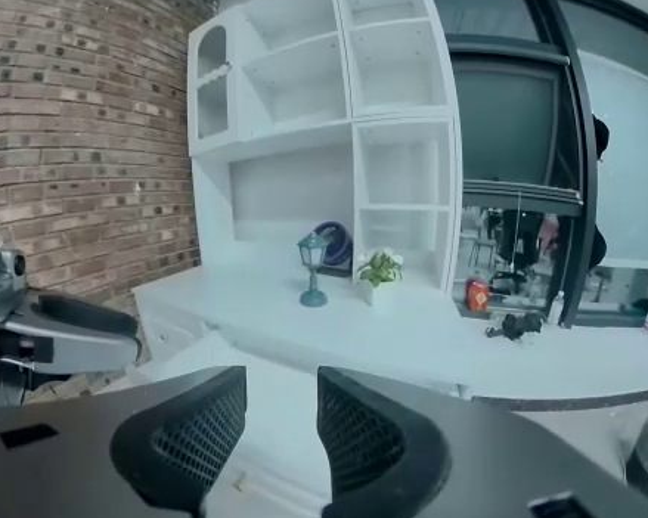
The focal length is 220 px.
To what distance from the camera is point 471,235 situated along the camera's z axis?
1.257 meters

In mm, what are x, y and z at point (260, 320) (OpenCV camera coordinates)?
(-145, 147, 496)

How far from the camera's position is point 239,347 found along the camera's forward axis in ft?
1.865

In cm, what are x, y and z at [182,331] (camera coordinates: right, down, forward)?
(-41.4, 22.1, 55.8)

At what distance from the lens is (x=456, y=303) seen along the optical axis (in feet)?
4.436

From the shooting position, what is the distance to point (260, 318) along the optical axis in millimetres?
509

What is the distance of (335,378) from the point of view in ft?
0.313

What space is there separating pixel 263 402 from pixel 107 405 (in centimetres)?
44.3

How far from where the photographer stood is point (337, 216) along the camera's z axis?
1004 millimetres

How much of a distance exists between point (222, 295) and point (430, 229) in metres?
0.822

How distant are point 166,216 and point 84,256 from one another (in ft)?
1.349

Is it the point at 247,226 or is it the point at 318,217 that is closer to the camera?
the point at 318,217

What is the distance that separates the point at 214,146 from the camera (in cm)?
76.3

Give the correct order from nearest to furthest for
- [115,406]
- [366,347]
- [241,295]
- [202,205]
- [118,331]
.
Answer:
[115,406]
[118,331]
[366,347]
[241,295]
[202,205]

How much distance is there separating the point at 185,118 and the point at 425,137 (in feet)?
3.598

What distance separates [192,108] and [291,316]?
3.179 ft

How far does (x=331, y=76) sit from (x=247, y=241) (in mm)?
903

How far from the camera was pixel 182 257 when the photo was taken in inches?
38.13

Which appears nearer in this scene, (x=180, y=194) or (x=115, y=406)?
(x=115, y=406)

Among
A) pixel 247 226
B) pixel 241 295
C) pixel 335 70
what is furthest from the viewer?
pixel 247 226

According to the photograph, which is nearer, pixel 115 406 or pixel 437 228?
pixel 115 406

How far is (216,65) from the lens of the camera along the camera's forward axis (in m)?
0.701

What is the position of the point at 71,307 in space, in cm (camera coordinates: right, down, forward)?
(-17.2, 3.5, 9.2)
